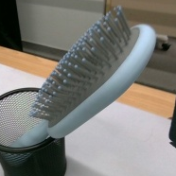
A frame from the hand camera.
> Identify whichever of the spot at pixel (81, 70) and the spot at pixel (164, 47) lies farther from the camera.
The spot at pixel (164, 47).
> How far is the spot at pixel (164, 47) away from the hairbrush near (97, 75)?
183.2 cm.
> The spot at pixel (142, 78) is further than the hairbrush near (97, 75) by how much?
137.5 cm.
